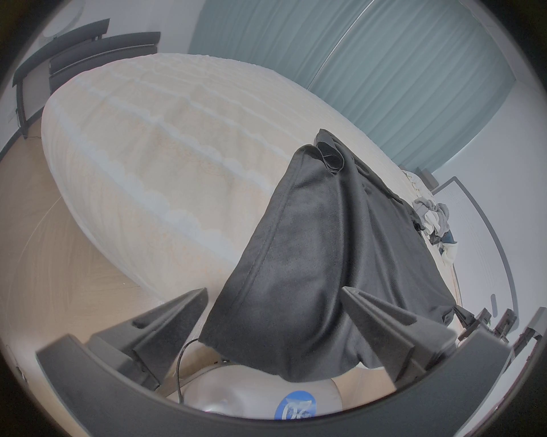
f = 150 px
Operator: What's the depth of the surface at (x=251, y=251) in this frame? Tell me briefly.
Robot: It's about 10.5 cm away.
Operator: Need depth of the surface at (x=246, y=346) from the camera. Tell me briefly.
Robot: The depth is 8.0 cm.
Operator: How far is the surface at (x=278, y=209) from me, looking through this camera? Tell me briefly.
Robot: Close to 13.1 cm.
